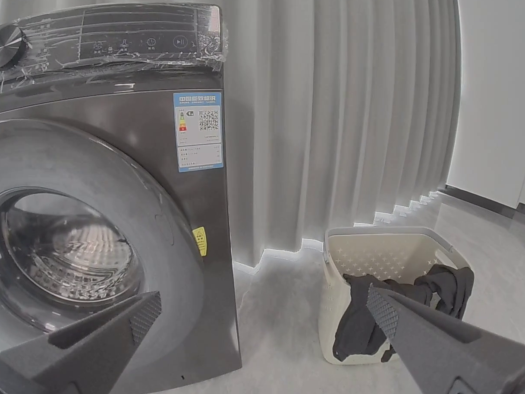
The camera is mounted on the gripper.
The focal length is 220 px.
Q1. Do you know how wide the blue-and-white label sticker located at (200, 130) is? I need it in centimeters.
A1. around 7 centimeters

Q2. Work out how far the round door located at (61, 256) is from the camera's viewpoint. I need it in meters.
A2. around 0.35 meters

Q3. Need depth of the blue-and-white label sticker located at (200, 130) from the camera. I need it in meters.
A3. around 0.30 meters

